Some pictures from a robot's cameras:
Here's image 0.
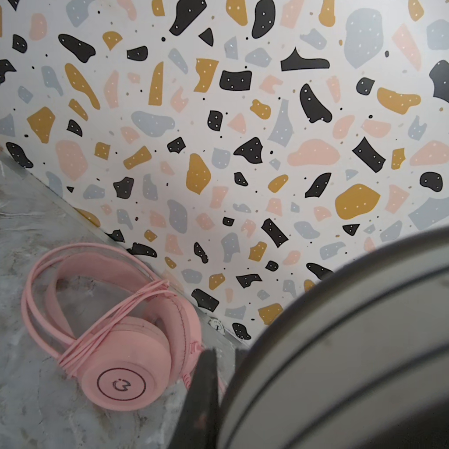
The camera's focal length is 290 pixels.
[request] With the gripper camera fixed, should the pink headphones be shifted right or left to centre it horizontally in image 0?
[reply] Right.
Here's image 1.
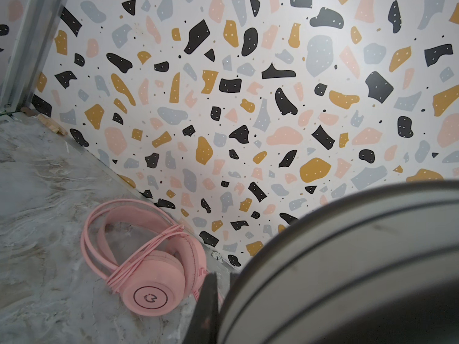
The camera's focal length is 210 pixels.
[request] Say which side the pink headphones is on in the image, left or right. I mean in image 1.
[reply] Left.
